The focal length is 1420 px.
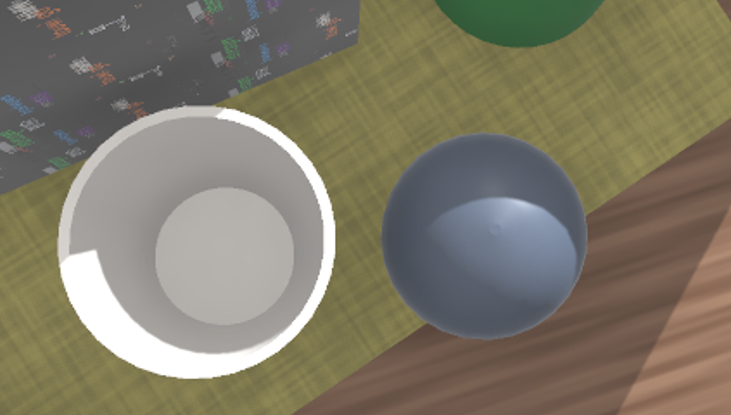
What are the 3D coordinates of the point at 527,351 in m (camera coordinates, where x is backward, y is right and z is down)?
(-0.490, 0.056, 0.050)

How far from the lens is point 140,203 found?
1.478 feet

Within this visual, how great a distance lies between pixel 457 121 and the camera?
1.623 feet

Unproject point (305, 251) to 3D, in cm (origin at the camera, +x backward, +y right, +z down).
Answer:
(-44.9, -1.9, 1.4)

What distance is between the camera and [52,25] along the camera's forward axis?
0.32m

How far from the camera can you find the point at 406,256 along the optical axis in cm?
43.8

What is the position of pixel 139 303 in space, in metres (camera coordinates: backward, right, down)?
(-0.445, -0.069, 0.029)

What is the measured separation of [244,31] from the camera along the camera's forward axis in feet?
1.33

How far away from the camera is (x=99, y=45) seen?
0.35 m

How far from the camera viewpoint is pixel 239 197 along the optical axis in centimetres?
48.7

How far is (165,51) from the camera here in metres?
0.39

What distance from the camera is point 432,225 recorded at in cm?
43.0
